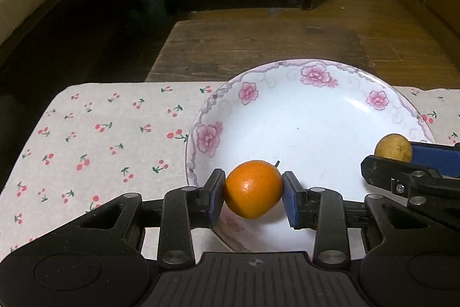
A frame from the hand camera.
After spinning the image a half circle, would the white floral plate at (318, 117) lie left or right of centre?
left
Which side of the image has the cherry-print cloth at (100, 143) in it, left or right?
left
